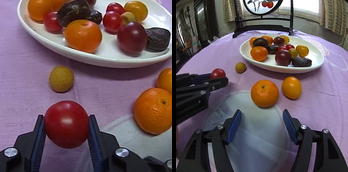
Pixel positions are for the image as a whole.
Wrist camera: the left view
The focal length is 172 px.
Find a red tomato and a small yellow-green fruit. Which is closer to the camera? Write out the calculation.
Red tomato: at (66, 123), depth ≈ 10.2 cm
Small yellow-green fruit: at (61, 79), depth ≈ 16.5 cm
Compare the depths: 10.2 < 16.5
Closer: red tomato
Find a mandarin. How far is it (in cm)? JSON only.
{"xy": [155, 111], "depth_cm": 13.0}
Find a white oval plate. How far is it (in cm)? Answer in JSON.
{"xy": [164, 56], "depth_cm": 16.5}
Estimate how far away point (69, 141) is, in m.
0.102
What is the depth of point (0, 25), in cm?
25.0
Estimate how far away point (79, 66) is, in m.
0.198
